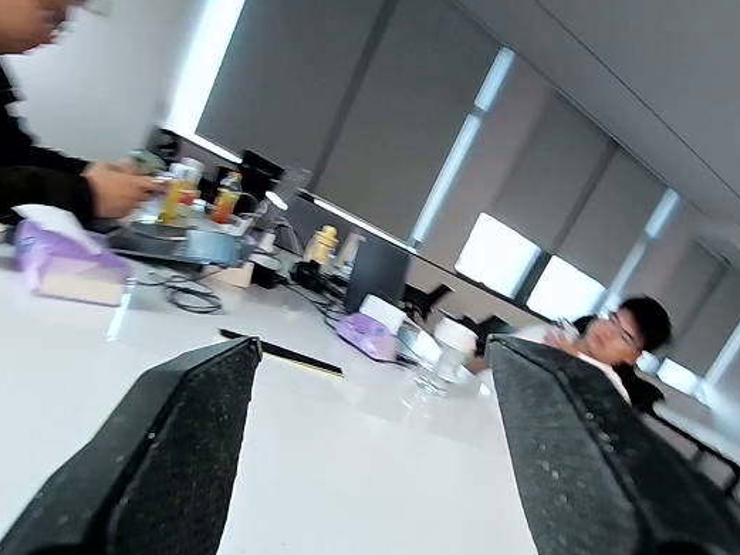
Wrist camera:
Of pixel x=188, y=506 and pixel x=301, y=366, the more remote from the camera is pixel x=301, y=366.
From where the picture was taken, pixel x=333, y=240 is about 1444 mm away.
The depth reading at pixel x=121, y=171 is 803 mm.
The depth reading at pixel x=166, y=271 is 802 mm.
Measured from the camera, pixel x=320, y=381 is 664 mm away.
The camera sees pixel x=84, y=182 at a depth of 735 mm.
